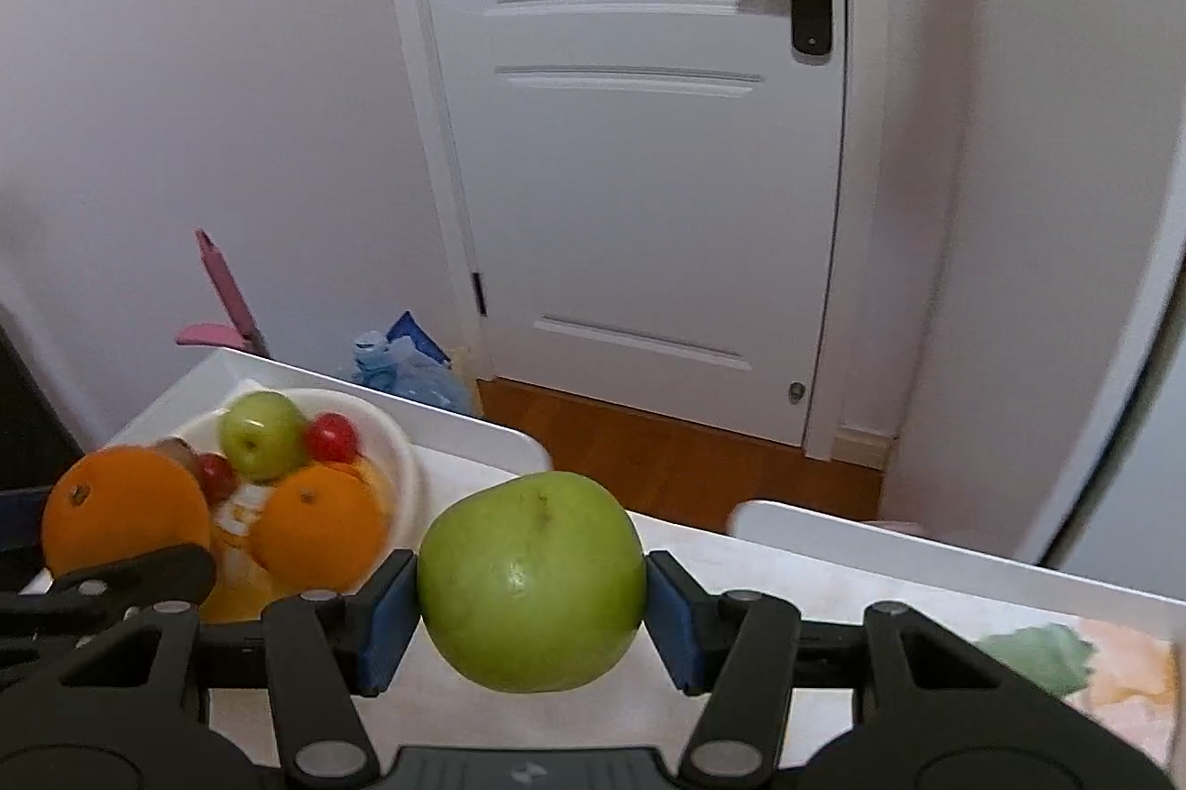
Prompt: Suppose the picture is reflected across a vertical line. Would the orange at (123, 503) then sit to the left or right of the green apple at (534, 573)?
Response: right

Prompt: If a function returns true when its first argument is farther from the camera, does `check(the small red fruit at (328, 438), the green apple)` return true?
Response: yes

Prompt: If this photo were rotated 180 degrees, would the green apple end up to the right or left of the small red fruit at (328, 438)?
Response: left

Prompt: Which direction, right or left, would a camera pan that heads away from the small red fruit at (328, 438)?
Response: right

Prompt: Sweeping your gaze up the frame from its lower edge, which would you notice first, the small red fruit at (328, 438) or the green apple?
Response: the green apple

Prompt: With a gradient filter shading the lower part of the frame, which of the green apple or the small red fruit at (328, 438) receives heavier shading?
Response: the green apple

